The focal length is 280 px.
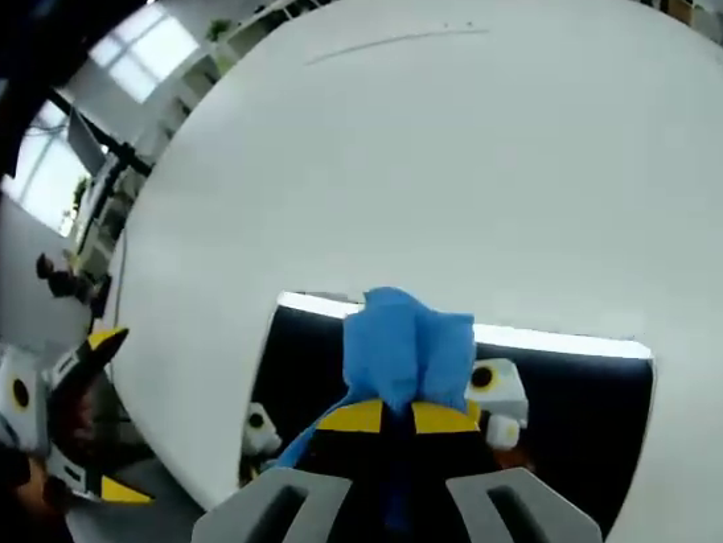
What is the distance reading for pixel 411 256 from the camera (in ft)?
0.538

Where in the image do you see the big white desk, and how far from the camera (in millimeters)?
(475, 151), 174 millimeters

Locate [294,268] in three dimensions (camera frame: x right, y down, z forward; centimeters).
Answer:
(-4.9, -0.2, 19.8)

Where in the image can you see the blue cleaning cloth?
(406, 345)

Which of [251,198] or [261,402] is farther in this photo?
[251,198]

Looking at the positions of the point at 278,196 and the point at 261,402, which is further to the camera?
the point at 278,196

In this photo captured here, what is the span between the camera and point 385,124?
0.720 feet

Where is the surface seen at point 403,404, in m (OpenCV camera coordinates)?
(0.016, 0.053, 0.101)

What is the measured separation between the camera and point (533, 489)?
0.140ft

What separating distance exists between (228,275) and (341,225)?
0.382 feet

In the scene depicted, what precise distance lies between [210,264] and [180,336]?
0.263 feet

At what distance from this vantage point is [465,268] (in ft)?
0.484

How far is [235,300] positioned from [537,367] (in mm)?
216

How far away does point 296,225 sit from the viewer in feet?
0.700

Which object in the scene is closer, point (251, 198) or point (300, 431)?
point (300, 431)

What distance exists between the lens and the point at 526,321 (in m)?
0.123

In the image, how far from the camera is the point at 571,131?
0.482ft

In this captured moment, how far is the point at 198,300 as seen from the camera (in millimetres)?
237

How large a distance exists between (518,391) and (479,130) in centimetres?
18.1

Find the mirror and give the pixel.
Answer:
(579, 402)
